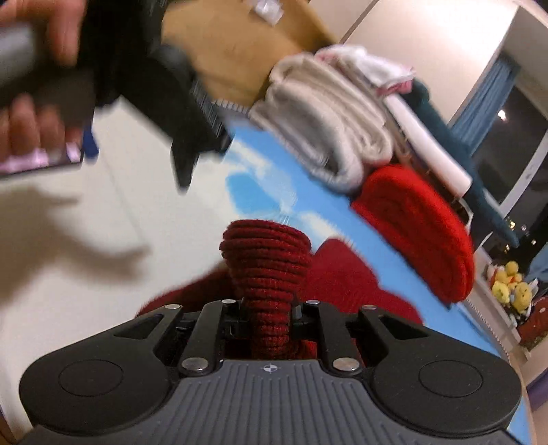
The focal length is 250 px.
the spot at x=225, y=172 further than 30 cm from cam
Answer: Yes
the spot at x=410, y=269 further than 200 cm from cam
Answer: No
the spot at x=110, y=335 further than 10 cm from cam
Answer: No
the spot at x=263, y=49 further than 200 cm from cam
Answer: No
the spot at x=297, y=86 further than 57 cm from cam
Answer: Yes
the spot at x=424, y=209 further than 40 cm from cam
Answer: Yes
Camera distance of the spot at x=109, y=65? Round it. Tell me briefly.
Answer: Roughly 13 cm.
